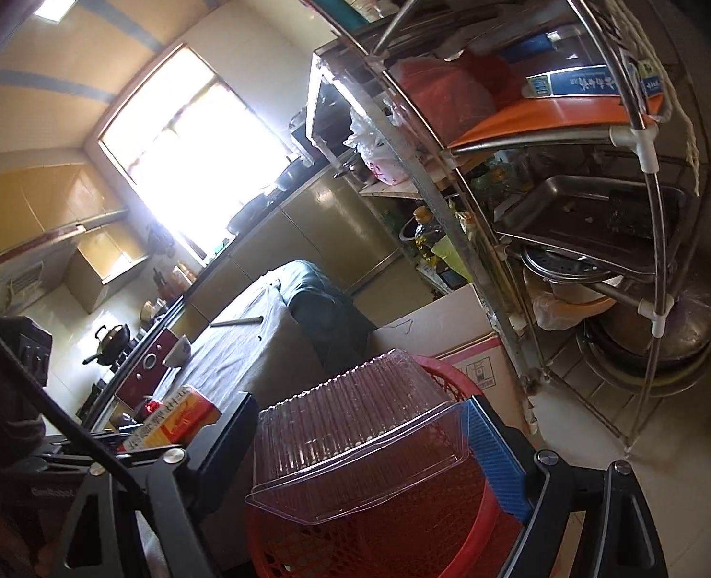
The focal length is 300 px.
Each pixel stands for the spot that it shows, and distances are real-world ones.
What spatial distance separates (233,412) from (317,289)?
0.341m

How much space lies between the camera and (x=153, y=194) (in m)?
1.953

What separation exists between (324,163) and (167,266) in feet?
5.056

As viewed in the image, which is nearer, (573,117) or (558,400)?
(573,117)

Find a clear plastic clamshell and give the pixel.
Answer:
[351, 436]

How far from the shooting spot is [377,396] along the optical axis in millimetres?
97

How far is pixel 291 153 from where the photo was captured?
208.3 cm

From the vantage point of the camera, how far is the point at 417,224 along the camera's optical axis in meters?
1.089

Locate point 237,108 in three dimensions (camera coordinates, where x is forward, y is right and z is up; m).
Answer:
(1.874, -0.915, 1.440)

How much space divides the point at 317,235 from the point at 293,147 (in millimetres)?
863

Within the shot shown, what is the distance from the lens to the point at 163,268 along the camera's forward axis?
2.064 m

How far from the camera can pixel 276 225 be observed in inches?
64.72

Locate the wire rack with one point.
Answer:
(614, 216)

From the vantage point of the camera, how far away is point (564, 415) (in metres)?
0.487

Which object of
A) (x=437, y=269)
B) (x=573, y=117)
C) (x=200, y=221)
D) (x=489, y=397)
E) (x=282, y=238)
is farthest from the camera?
(x=200, y=221)

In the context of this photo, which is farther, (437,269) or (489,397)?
(437,269)

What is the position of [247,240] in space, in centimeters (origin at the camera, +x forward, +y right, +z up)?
(165.3, -63.9, 29.5)

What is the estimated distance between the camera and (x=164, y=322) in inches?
54.26

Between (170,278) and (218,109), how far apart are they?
4.670 feet
